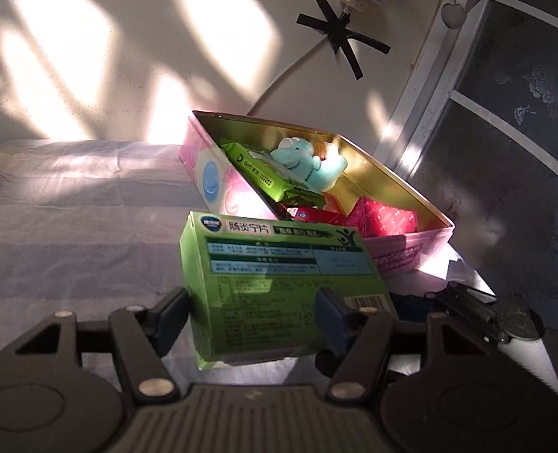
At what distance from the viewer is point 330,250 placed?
0.18m

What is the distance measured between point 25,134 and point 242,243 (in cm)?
43.3

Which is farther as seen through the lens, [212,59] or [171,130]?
[171,130]

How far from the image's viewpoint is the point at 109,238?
0.897ft

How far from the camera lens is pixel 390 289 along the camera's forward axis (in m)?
0.37

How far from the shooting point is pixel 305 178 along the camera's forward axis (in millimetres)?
463

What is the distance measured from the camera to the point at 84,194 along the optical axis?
0.31m

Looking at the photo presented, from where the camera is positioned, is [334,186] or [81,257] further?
[334,186]

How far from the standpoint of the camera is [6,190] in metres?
0.26

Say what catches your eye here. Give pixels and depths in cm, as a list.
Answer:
- green packet (273,173): 35.5 cm
- green medicine box (282,278): 15.3 cm
- dark patterned panel (521,156): 51.5 cm
- teal toy elephant (299,156): 45.2 cm
- open pink biscuit tin (412,251): 37.0 cm

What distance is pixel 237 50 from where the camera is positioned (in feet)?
1.48

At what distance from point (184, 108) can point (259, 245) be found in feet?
1.30

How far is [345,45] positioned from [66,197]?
0.52 m

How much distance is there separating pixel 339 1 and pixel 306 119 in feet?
0.79

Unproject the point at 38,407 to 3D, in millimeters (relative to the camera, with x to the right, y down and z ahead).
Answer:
(-47, 38, 44)

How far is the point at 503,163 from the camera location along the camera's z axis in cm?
55.2

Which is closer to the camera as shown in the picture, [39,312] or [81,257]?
[39,312]

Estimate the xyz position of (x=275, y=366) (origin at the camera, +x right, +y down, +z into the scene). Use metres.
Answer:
(-0.001, 0.108, 0.234)
